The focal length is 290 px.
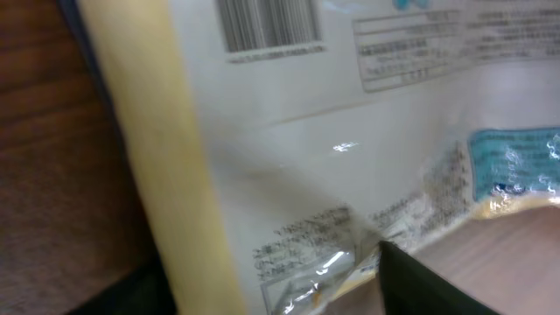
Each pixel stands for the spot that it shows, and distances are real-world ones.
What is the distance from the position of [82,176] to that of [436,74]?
0.118m

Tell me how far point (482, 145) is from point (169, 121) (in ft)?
0.411

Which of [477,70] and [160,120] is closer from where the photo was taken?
[160,120]

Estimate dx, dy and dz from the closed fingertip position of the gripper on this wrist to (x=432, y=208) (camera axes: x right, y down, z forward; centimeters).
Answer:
(6.1, -1.4, 1.7)

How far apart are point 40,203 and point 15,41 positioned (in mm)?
43

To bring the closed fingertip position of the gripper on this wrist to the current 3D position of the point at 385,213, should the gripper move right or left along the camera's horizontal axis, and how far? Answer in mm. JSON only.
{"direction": "right", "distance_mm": 37}

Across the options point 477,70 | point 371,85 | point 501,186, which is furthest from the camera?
point 501,186

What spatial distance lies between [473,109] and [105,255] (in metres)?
0.144

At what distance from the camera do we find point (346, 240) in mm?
92

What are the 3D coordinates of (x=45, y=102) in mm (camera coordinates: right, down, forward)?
(-63, -15, 75)

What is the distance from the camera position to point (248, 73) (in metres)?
0.072

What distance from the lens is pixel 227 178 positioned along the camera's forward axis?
0.243ft

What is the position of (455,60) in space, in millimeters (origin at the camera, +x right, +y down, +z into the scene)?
(63, -35, 102)

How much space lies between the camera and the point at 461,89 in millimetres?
107

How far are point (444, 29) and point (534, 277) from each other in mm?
249

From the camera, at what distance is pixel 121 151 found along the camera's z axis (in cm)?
8.5

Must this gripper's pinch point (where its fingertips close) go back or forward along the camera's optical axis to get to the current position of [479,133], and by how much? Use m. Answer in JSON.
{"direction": "forward", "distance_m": 0.023}

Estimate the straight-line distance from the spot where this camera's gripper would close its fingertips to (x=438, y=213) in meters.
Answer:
0.069

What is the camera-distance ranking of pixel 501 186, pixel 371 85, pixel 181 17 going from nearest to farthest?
1. pixel 181 17
2. pixel 371 85
3. pixel 501 186

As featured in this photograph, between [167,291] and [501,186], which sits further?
[501,186]

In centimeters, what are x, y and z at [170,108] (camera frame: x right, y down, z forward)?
(-2.6, -1.2, 6.8)

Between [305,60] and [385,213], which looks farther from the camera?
[385,213]

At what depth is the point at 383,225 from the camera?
0.323ft

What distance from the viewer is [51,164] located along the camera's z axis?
0.078m

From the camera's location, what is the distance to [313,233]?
86mm

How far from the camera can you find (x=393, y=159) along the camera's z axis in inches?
3.79
